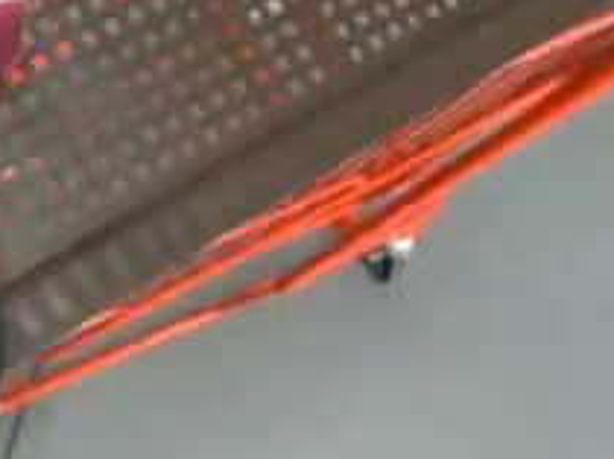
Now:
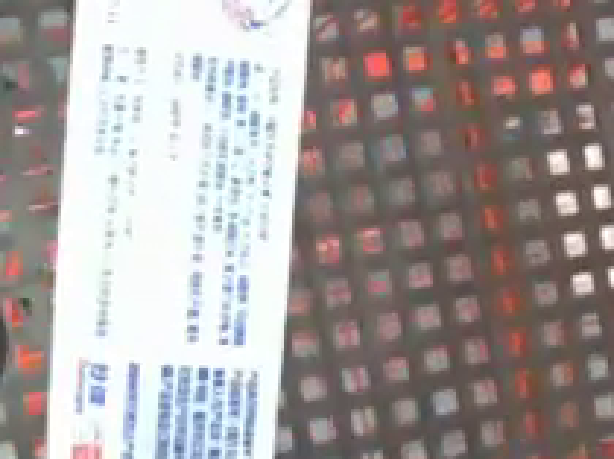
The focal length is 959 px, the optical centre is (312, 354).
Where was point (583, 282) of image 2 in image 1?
out of view
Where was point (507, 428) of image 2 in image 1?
out of view
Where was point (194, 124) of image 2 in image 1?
out of view
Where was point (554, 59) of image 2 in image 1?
out of view
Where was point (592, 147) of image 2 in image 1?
out of view
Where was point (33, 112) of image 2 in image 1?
out of view
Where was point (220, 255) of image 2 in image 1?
out of view
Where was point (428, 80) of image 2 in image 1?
out of view
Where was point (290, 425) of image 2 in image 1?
out of view
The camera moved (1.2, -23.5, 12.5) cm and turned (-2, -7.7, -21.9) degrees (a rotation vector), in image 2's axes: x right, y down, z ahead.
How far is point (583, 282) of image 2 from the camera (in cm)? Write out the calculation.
Match in image 1: out of view, so can't triangulate
Depth ≈ 25.7 cm
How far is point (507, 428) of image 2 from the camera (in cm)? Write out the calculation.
Match in image 1: out of view, so can't triangulate
Depth ≈ 25.2 cm
